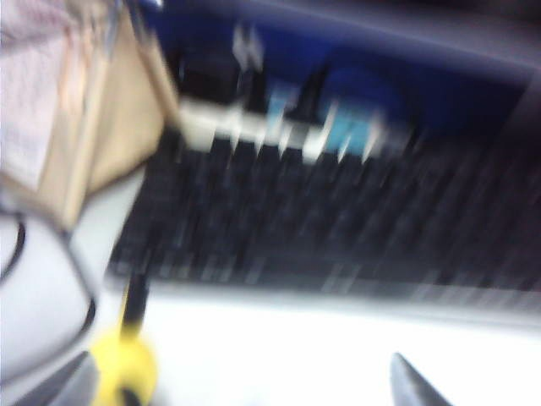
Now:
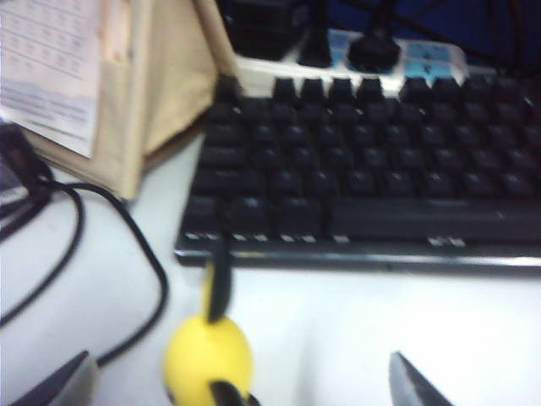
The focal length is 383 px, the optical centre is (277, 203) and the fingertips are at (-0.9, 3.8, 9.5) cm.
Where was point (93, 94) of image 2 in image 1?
[46, 138]
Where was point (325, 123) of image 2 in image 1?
[251, 180]
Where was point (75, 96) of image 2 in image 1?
[29, 137]
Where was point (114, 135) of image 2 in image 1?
[61, 173]
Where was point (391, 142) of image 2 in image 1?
[302, 203]
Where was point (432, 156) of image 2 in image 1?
[332, 218]
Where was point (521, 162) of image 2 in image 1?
[399, 230]
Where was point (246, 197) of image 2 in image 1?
[173, 239]
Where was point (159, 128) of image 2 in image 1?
[103, 167]
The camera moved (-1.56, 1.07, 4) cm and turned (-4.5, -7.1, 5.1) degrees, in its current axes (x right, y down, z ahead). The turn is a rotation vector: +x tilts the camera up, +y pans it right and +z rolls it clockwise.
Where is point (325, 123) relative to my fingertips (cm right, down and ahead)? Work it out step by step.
Same point in image 1: (251, 180)
Lens distortion: small
With the camera's turn undone = (251, 180) rotated by (4.5, 7.1, -5.1) degrees = (295, 150)
Parallax in x = 295 - 325 = -30 px
Pixels from centre = 295 - 277 = 18 px
Depth = (focal length * move right - pixels from centre * move ahead) / parallax = (383 * (-1.56) - 18 * 4) / (-30) = (-597.48 - 72) / (-30) = -669.48 / (-30) = 22.3 cm
Right of the camera = (x - centre x) * depth / focal length = (325 - 277) * 22.3 / 383 = 2.8 cm
Down from the camera = (y - centre y) * depth / focal length = (123 - 203) * 22.3 / 383 = -4.7 cm
Offset = (right, down, depth) - fingertips = (2.8, -4.7, 22.3) - (-0.9, 3.8, 9.5) = (3.7, -8.5, 12.8) cm
Is that point where the fingertips would close? no
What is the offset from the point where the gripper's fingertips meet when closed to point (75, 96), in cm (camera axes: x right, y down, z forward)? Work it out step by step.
Same point in image 1: (29, 137)
Lens distortion: small
With the camera's turn undone = (29, 137) rotated by (4.5, 7.1, -5.1) degrees = (83, 130)
Parallax in y = 130 - 96 = 34 px
Pixels from centre = 130 - 203 = -73 px
Depth = (focal length * move down - pixels from centre * move ahead) / parallax = (383 * 1.07 - (-73) * 4) / 34 = (409.81 - (-292)) / 34 = 701.81 / 34 = 20.6 cm
Right of the camera = (x - centre x) * depth / focal length = (75 - 277) * 20.6 / 383 = -10.9 cm
Down from the camera = (y - centre y) * depth / focal length = (96 - 203) * 20.6 / 383 = -5.8 cm
Offset = (right, down, depth) - fingertips = (-10.9, -5.8, 20.6) - (-0.9, 3.8, 9.5) = (-10.0, -9.6, 11.1) cm
Is that point where the fingertips would close? no
